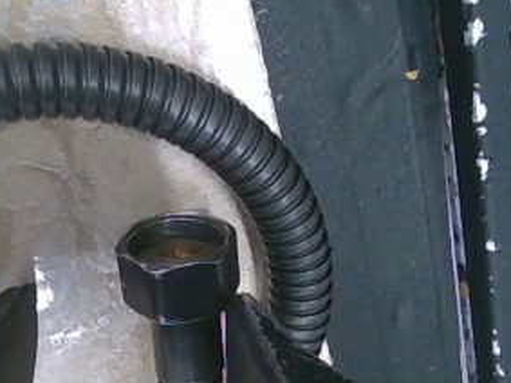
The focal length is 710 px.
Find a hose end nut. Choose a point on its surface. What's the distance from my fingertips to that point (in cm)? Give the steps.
Where the fingertips would meet: at (127, 306), depth ≈ 14.8 cm
Hose end nut: at (177, 257), depth ≈ 13.5 cm
Forward = object depth - fingertip depth = 13.5 - 14.8 = -1.3 cm
Right of the fingertips ≈ 1.0 cm
Down from the fingertips ≈ -1.2 cm
Total distance = √(forward² + right² + down²) = √((-1.3)² + 1.0² + (-1.2)²) = 2.0 cm
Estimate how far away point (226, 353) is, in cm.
13.8
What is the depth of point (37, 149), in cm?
13.7
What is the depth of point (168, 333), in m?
0.139
